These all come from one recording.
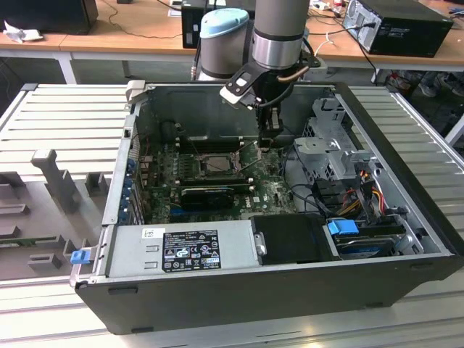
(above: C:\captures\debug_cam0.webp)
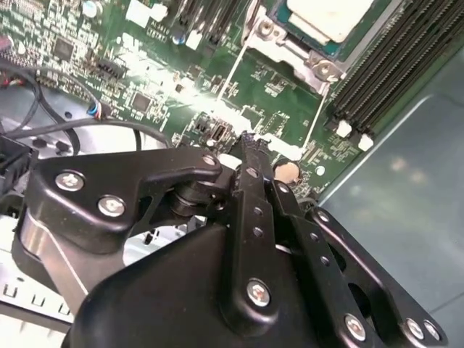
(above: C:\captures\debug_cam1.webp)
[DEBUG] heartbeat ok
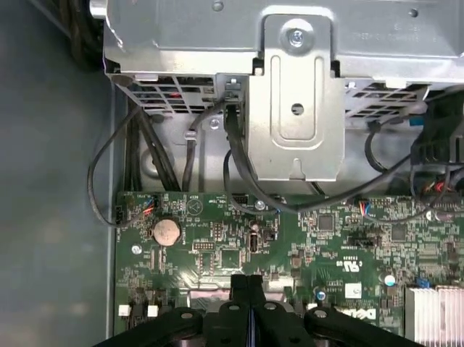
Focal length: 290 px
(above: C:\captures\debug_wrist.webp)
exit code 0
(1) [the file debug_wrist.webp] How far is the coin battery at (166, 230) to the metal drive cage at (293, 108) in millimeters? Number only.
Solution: 129
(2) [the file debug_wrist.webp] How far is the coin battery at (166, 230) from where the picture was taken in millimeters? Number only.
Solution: 215
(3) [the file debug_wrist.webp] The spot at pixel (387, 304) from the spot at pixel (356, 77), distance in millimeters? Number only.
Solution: 178
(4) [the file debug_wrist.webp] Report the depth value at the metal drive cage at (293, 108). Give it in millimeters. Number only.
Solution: 144
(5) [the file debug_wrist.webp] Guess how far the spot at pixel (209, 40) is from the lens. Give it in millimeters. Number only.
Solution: 143
